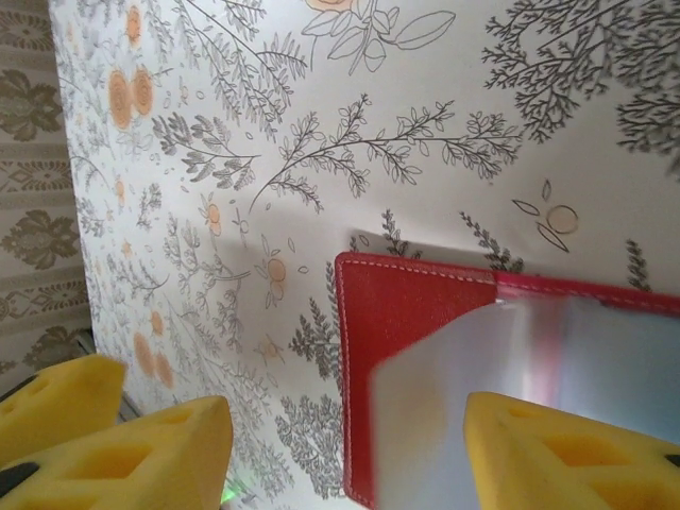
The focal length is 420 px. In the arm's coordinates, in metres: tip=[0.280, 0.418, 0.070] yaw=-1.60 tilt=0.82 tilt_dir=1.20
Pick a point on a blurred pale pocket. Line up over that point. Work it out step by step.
Blurred pale pocket: at (452, 388)
Going straight down, the gripper lands at: (462, 346)
Offset right in the picture ≈ -0.004 m
Offset up in the picture ≈ -0.016 m
Picture right, in the arm's axes = (cos(yaw), sin(yaw)) = (cos(-1.60), sin(-1.60)) = (-0.029, -1.000)
Picture up, in the arm's axes = (-sin(yaw), cos(yaw)) = (1.000, -0.029)
Move = offset right · picture right + offset up · picture up = -0.004 · (-0.029, -1.000) + (-0.016) · (1.000, -0.029) = (-0.016, 0.004) m
New position = tip + move = (0.280, 0.418) + (-0.016, 0.004) = (0.264, 0.422) m
Length of the move = √((-0.016)² + 0.004²) = 0.016 m
Already lined up (within 0.02 m)? 0.016 < 0.02, so yes
